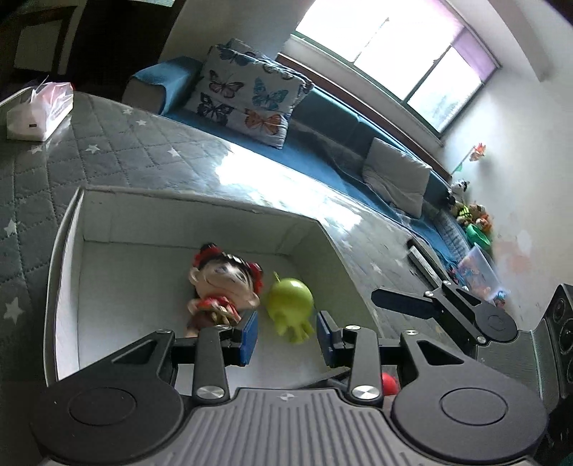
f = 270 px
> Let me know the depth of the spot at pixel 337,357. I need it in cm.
10.3cm
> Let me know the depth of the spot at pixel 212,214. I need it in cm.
26.2cm
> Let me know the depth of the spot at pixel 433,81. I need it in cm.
210.4cm
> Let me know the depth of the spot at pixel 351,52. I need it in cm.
195.7cm
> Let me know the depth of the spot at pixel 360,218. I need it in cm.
57.6cm
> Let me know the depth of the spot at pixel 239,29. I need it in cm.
126.9cm
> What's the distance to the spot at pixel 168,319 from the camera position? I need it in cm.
21.8cm
